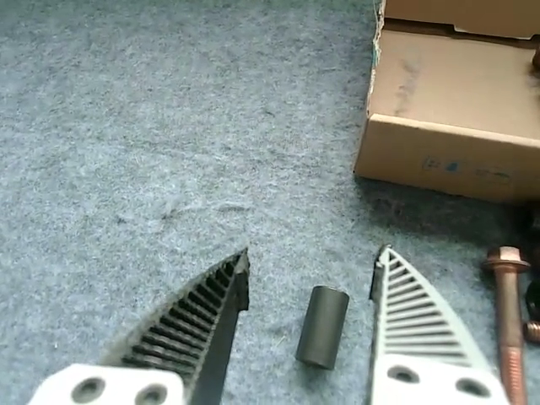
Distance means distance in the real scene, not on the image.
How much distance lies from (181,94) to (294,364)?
185 mm

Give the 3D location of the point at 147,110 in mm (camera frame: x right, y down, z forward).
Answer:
(-82, -62, 255)

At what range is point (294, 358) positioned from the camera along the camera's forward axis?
0.177m

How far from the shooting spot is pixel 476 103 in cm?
23.6

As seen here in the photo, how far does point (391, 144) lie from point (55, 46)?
262 mm

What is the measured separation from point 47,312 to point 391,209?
188 millimetres

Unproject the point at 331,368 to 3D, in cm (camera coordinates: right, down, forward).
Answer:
(2.6, 7.1, 16.5)

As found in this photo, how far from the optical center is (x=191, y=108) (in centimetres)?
25.3

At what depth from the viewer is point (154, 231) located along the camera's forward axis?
212mm

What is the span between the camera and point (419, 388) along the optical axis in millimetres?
72

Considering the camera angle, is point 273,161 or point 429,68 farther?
point 429,68

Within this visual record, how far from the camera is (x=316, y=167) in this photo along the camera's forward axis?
0.738 feet

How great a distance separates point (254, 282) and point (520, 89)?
205mm

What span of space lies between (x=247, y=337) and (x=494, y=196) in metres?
0.148

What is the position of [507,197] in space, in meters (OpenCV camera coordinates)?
(0.124, -0.003, 0.200)

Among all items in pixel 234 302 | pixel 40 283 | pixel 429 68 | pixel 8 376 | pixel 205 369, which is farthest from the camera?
pixel 429 68

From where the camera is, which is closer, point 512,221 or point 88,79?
point 512,221

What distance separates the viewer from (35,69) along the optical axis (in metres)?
0.281

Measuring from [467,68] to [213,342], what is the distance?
0.801ft

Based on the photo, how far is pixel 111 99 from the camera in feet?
0.859

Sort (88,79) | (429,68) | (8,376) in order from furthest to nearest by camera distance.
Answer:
(88,79) > (429,68) > (8,376)

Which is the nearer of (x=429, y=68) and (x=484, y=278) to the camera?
(x=484, y=278)

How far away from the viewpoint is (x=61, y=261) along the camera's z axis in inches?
8.19
